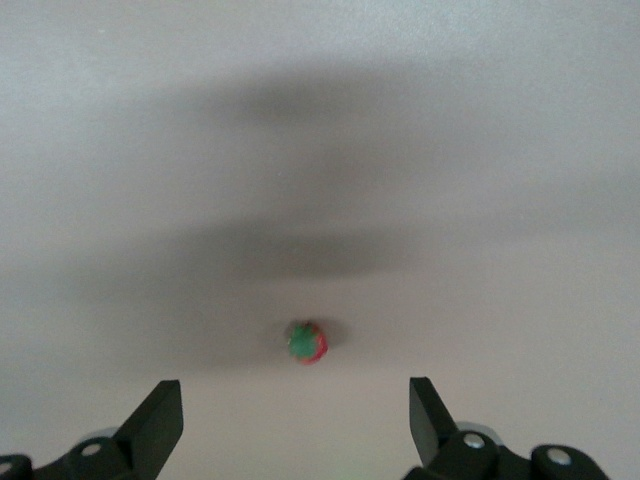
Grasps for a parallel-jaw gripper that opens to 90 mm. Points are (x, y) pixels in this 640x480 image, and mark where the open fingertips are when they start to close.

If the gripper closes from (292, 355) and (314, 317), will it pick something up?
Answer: Yes

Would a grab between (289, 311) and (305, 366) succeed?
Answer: Yes

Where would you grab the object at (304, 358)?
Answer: [[293, 313], [320, 364]]

